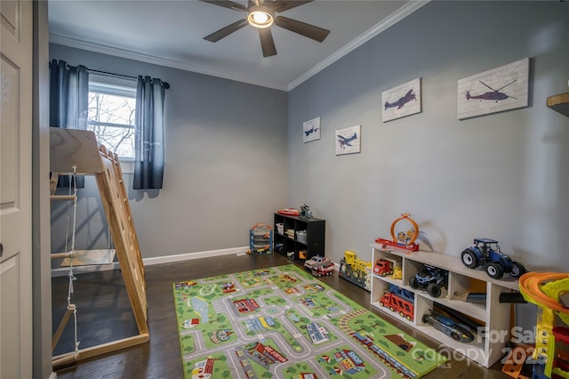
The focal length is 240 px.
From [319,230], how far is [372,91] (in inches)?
72.5

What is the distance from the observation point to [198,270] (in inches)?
120

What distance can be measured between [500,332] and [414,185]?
117cm

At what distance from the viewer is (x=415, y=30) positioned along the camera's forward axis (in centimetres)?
218

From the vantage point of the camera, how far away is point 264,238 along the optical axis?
151 inches

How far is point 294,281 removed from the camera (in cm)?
268

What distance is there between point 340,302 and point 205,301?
1.27m

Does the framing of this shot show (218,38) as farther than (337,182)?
No

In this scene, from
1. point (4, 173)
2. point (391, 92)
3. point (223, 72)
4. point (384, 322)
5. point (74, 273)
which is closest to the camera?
point (4, 173)

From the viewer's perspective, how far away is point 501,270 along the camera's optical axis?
141 cm

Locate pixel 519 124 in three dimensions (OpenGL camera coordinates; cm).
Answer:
(155, 43, -156)

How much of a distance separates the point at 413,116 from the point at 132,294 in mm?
2697

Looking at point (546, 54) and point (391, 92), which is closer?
point (546, 54)

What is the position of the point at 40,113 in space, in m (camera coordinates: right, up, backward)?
(-1.15, 0.36, -1.12)

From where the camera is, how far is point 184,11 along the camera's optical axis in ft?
7.51

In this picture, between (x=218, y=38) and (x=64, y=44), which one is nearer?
(x=218, y=38)

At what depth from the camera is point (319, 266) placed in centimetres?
290

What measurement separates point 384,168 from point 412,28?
1.30 metres

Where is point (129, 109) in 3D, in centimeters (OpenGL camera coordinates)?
(-207, 106, -318)

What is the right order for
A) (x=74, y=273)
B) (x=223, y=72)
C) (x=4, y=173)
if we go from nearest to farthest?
(x=4, y=173)
(x=74, y=273)
(x=223, y=72)

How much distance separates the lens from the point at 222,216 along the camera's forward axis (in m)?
3.70

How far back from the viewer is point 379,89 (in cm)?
253

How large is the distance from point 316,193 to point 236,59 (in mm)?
2149
